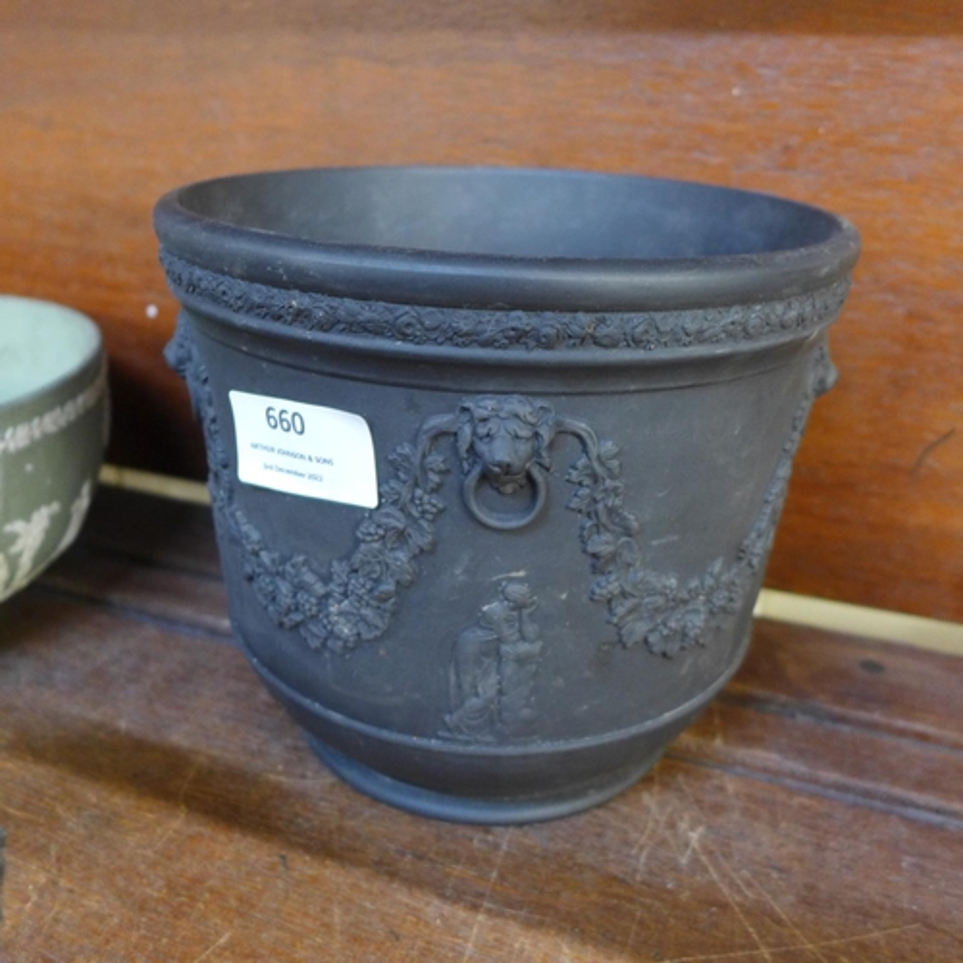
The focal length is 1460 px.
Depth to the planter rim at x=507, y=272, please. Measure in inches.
~16 in
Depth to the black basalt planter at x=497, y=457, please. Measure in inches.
~16 in
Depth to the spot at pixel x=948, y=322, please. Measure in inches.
~23 in
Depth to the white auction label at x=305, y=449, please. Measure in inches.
~18 in
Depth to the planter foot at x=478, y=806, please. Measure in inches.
~21 in
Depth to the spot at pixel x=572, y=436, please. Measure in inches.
~17 in
